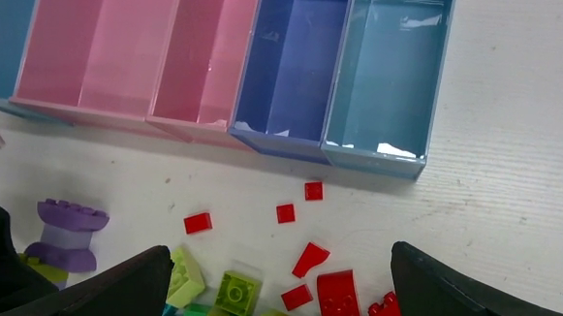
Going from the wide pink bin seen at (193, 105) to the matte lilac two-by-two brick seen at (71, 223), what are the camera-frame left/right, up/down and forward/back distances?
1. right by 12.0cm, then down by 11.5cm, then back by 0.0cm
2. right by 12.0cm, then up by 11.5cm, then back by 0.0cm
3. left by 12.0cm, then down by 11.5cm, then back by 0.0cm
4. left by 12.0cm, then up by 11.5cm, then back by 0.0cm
3
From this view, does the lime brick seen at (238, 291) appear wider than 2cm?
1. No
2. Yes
2
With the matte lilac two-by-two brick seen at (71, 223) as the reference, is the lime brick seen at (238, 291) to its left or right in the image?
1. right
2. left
1
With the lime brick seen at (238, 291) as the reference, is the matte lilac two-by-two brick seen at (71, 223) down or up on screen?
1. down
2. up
2
